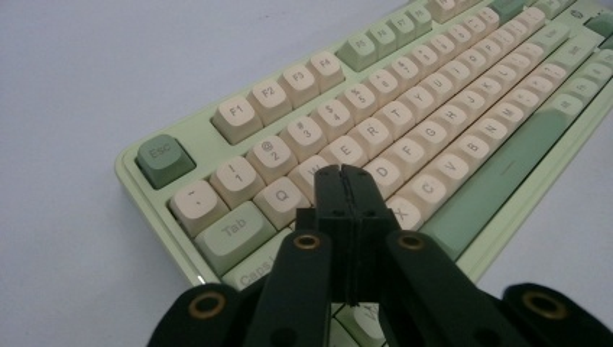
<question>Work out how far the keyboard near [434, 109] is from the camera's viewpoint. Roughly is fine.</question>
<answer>roughly 17 cm</answer>
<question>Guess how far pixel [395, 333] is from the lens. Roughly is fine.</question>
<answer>roughly 7 cm</answer>
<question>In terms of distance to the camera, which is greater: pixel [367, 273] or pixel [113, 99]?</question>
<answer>pixel [113, 99]</answer>
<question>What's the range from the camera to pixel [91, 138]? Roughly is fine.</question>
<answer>roughly 18 cm</answer>
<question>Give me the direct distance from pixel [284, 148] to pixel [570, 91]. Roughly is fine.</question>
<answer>roughly 18 cm</answer>
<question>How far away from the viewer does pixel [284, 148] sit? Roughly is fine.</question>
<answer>roughly 14 cm</answer>
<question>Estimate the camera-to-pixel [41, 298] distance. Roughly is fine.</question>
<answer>roughly 13 cm</answer>
